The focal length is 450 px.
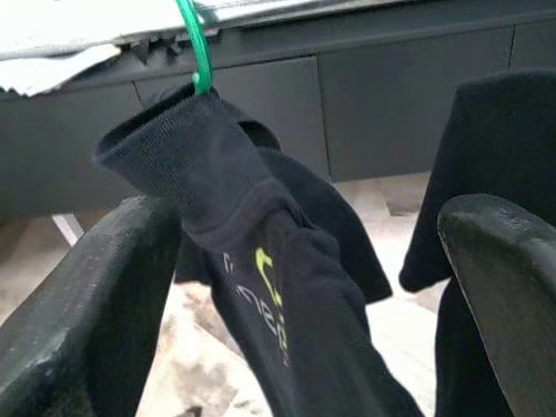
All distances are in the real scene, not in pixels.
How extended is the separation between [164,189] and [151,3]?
7.7 cm

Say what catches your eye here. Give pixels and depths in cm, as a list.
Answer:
- green hook [190, 30]: 17.9 cm
- black garment [261, 247]: 19.6 cm

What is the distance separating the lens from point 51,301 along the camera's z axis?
64 millimetres

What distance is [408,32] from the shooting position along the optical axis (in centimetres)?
80.1

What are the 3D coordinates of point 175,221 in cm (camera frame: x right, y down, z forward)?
(-2.2, 0.3, 9.8)

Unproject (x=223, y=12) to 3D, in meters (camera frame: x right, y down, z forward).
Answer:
(-0.022, -0.080, 0.182)

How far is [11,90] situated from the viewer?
3.044 ft

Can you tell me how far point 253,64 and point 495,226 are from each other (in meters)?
0.82

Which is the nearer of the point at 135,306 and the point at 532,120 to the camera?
the point at 135,306

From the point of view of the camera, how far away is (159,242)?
0.09 metres

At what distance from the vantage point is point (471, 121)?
27.8cm

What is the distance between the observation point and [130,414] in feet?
0.24

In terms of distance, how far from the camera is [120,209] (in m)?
0.09

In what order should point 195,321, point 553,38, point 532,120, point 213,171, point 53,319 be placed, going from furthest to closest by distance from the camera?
1. point 195,321
2. point 553,38
3. point 532,120
4. point 213,171
5. point 53,319

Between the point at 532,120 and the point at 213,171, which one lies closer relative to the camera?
the point at 213,171

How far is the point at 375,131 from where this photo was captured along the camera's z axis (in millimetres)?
917

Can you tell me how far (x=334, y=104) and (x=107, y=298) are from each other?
2.822ft

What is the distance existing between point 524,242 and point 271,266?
0.436 feet
